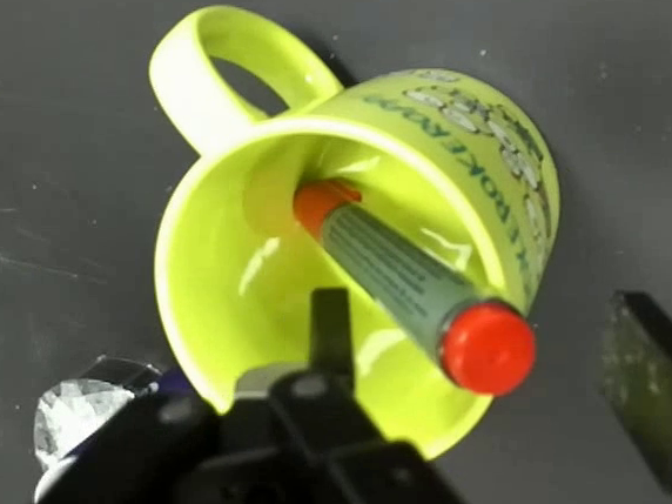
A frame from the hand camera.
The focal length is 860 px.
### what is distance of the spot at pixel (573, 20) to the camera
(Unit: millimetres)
about 245 mm

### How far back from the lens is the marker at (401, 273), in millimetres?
about 188 mm

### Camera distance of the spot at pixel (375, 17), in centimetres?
about 26.4 cm

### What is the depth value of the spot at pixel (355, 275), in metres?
about 0.214 m

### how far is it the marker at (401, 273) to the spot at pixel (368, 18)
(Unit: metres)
about 0.109 m

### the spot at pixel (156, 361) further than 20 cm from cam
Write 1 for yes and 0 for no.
1

